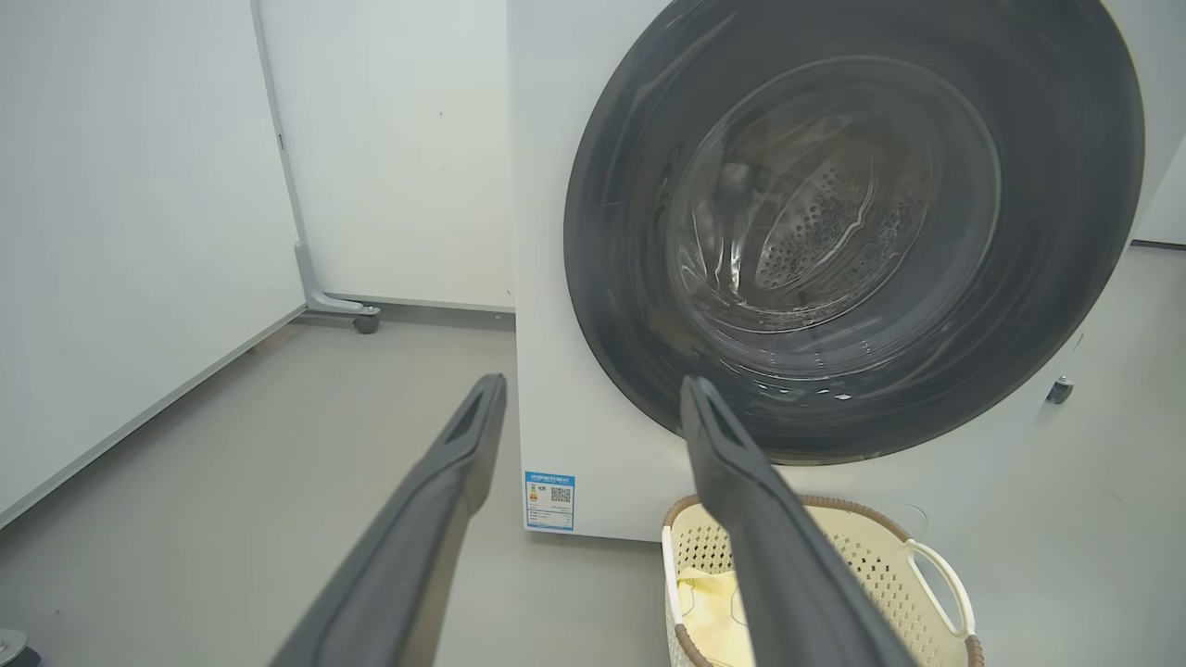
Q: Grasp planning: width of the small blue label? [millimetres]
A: Approximately 63 mm.
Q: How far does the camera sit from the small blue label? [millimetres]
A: Approximately 581 mm.
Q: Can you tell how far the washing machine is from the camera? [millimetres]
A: Approximately 436 mm.
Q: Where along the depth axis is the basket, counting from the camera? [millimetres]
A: Approximately 524 mm.
